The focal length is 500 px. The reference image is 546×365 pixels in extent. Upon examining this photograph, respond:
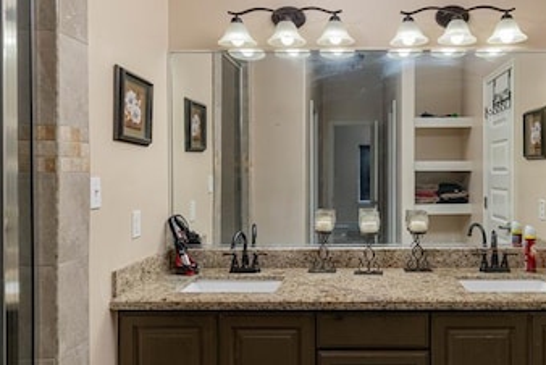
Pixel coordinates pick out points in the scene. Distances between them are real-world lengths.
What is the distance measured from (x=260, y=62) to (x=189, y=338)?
1495mm

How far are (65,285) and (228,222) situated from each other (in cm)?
109

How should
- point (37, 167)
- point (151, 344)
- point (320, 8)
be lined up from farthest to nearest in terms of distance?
1. point (320, 8)
2. point (151, 344)
3. point (37, 167)

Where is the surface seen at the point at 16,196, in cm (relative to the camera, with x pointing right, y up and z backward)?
(-84, -4, -187)

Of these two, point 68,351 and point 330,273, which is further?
point 330,273

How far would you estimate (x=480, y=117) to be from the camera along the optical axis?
2636mm

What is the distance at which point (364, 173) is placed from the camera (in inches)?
110

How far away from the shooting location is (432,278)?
243 centimetres

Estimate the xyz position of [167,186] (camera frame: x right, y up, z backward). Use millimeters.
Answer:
(-548, -19, -2842)

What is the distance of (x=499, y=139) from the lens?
8.56ft

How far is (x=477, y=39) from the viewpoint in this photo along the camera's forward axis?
8.52 ft

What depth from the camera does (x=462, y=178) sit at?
267 centimetres

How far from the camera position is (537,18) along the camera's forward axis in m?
2.51

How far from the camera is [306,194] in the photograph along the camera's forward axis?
283cm

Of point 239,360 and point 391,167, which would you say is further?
point 391,167

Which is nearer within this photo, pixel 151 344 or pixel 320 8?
pixel 151 344

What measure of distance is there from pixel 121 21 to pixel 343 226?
1.50 meters

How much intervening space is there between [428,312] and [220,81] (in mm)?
1683

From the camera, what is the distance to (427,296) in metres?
2.09

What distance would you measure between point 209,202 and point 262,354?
0.99m

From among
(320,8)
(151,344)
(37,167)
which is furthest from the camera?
(320,8)

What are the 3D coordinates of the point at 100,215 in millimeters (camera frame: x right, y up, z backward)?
(-666, -130, -2152)

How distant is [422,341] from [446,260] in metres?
0.69
